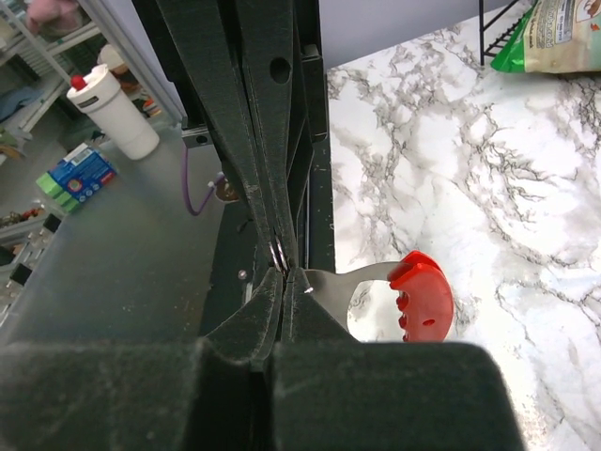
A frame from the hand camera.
If I drew a straight line from point (423, 121) to point (95, 119), how long would it be, in cm?
57.9

Which is farther out, point (30, 169) or point (95, 119)?
point (30, 169)

Out of point (226, 287) and point (15, 209), which is closer in?
point (226, 287)

Find the depth of point (149, 276). Answer in cm.
50.9

Roughly how far is point (30, 169) from point (15, 209) in the actual scene, in cm?
32.0

